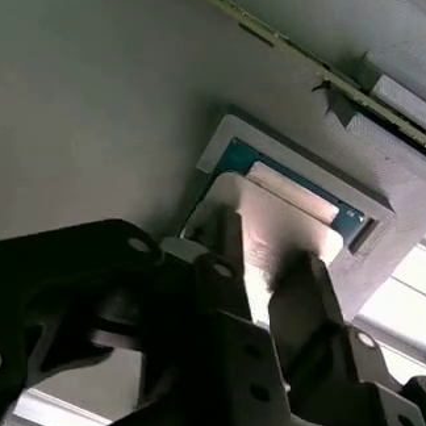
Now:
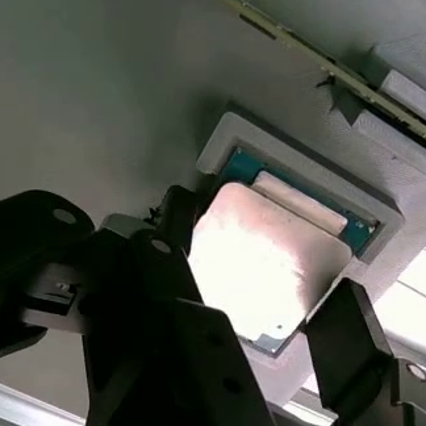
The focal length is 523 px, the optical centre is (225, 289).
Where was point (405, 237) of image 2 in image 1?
[398, 234]
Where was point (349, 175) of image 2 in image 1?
[343, 175]
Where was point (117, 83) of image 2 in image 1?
[123, 88]
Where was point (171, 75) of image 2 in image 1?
[174, 80]
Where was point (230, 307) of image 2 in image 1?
hidden
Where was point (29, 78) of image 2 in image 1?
[39, 83]
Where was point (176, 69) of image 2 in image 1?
[179, 74]
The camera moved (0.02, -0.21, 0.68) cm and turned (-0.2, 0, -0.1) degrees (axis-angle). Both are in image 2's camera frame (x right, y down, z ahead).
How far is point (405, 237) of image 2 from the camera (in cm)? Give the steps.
In image 1: (398, 234)
Lens distortion: small
Corrected for the turn = (398, 234) rotated by (0.2, 0, 0.1) degrees = (398, 232)
Disparity in x = 398 - 405 = -7 px, too small to triangulate
Estimated depth ~ 15.9 cm
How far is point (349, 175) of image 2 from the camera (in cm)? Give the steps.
In image 1: (343, 175)
Lens distortion: small
Corrected for the turn = (343, 175) rotated by (0.2, 0, 0.1) degrees = (343, 173)
Disparity in x = 343 - 349 = -6 px, too small to triangulate
Estimated depth ~ 14.5 cm
